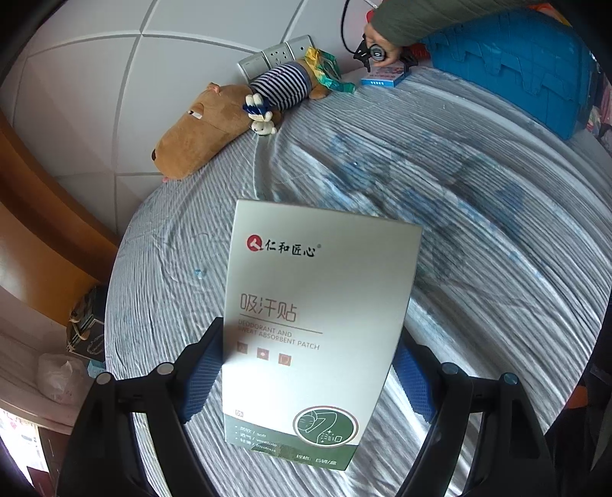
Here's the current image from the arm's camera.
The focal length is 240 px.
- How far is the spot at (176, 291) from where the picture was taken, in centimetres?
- around 33.6 centimetres
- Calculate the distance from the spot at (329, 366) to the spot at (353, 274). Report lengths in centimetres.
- around 3.9 centimetres
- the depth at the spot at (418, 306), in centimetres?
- around 21.3 centimetres
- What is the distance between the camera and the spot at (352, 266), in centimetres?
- around 8.3 centimetres
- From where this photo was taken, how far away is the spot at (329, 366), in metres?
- around 0.088 metres
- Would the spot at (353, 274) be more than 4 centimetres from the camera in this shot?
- yes
